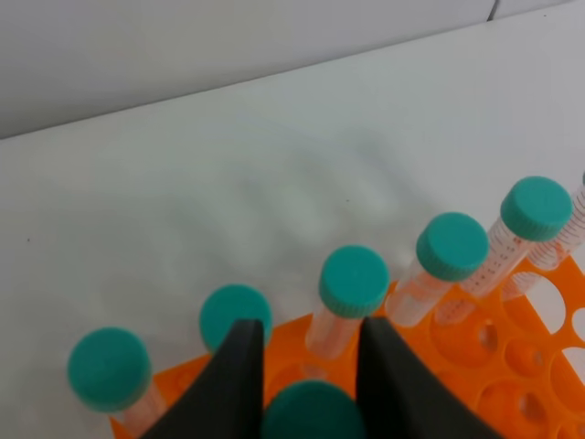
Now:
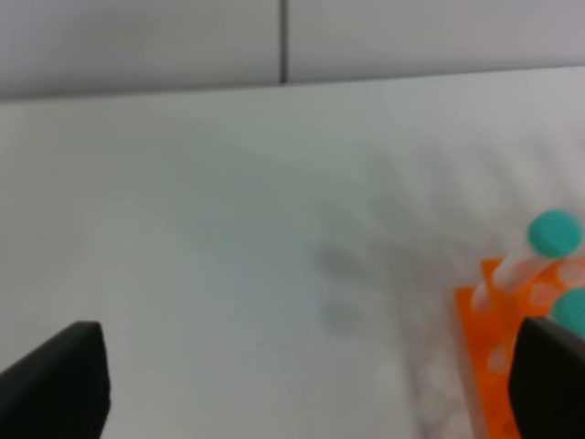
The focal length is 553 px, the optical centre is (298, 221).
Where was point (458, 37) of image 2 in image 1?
[130, 57]
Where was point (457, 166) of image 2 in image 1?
[155, 224]
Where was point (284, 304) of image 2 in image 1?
out of view
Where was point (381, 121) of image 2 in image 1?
[49, 182]
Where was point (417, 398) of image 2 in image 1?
out of view
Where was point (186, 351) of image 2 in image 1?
out of view
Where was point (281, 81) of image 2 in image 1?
out of view
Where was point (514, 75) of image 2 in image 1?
[225, 93]
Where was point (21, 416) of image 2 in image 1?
on the gripper
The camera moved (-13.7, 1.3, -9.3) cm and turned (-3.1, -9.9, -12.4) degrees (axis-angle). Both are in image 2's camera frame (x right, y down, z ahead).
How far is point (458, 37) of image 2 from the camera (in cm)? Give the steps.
In image 1: (130, 57)
Lens distortion: small
Corrected for the turn = (130, 57) rotated by (3.1, 9.9, 12.4) degrees = (269, 8)
Shift in x = 269 - 458 = -189 px
Pixels from centre = 269 - 298 = -29 px
Depth = (focal length · move right - pixels from centre · move ahead) / shift = (553 · (-13.7) - (-29) · (-9.3)) / (-189) = (-7576.1 - 269.7) / (-189) = -7845.8 / (-189) = 41.5 cm
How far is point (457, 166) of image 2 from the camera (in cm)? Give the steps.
In image 1: (155, 224)
Lens distortion: small
Corrected for the turn = (155, 224) rotated by (3.1, 9.9, 12.4) degrees = (258, 175)
Shift in x = 258 - 457 = -199 px
Pixels from centre = 258 - 298 = -40 px
Depth = (focal length · move right - pixels from centre · move ahead) / shift = (553 · (-13.7) - (-40) · (-9.3)) / (-199) = (-7576.1 - 372) / (-199) = -7948.1 / (-199) = 39.9 cm
